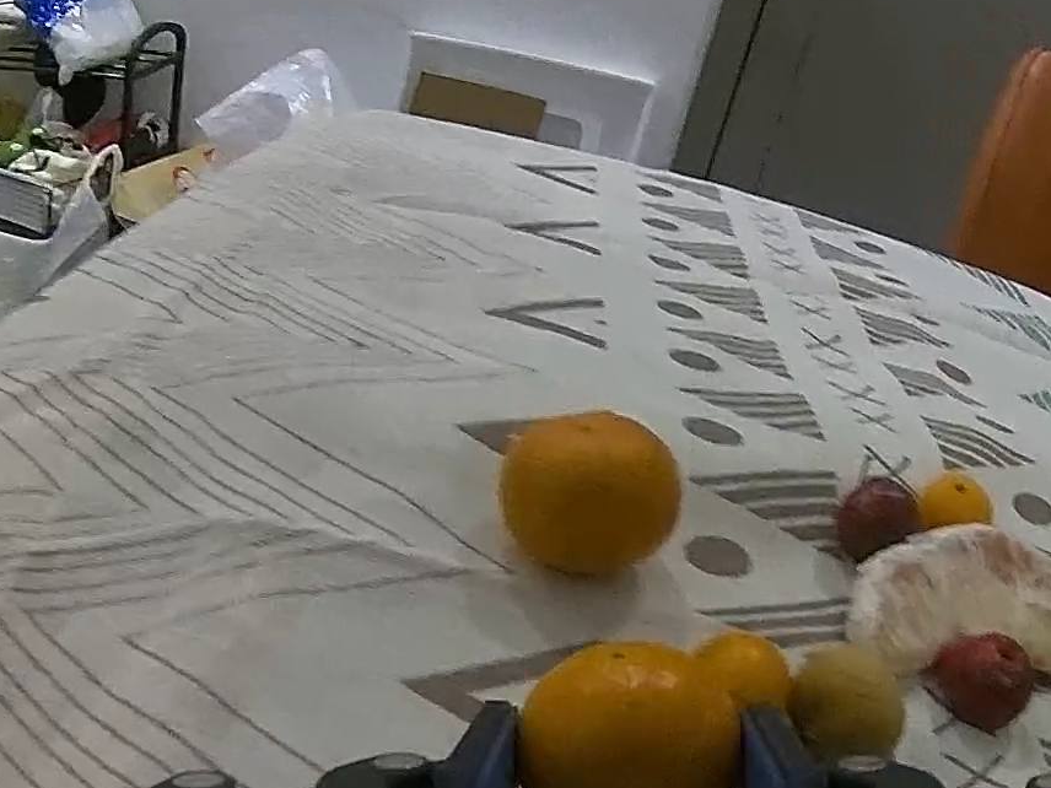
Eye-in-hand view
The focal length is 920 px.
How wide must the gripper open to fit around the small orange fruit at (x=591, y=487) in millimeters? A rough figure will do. Around 44 millimetres.
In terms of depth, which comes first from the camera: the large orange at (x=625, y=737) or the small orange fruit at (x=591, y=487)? The large orange.
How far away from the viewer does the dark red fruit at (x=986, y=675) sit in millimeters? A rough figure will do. Around 219 millimetres.
